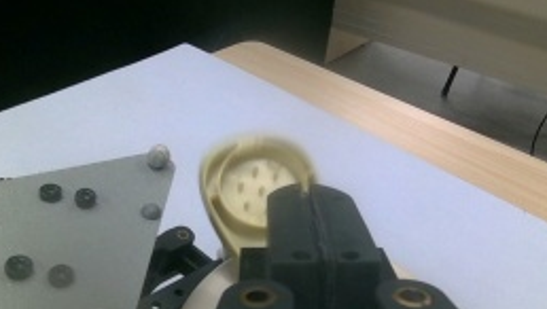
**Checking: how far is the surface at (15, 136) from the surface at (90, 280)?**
roughly 14.5 inches

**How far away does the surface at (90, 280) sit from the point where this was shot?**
roughly 3.2 inches

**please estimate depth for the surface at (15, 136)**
roughly 15.5 inches

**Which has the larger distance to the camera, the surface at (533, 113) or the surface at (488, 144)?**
the surface at (533, 113)

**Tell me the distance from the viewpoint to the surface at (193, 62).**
roughly 19.9 inches

